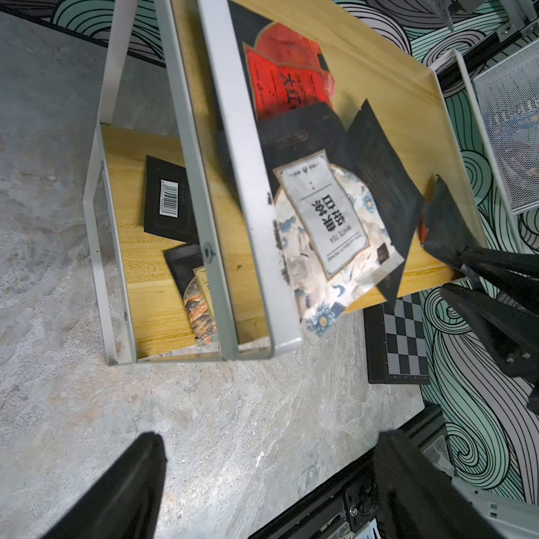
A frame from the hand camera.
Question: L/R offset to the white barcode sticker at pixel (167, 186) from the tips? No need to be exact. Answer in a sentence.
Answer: Laterally, the white barcode sticker at pixel (167, 186) lies away from the gripper tips by 4 inches left.

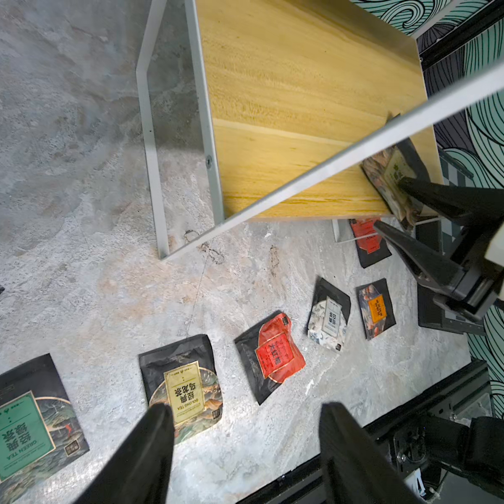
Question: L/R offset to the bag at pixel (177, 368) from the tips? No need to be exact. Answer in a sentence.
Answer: Laterally, the bag at pixel (177, 368) lies away from the gripper tips by 3 inches left.

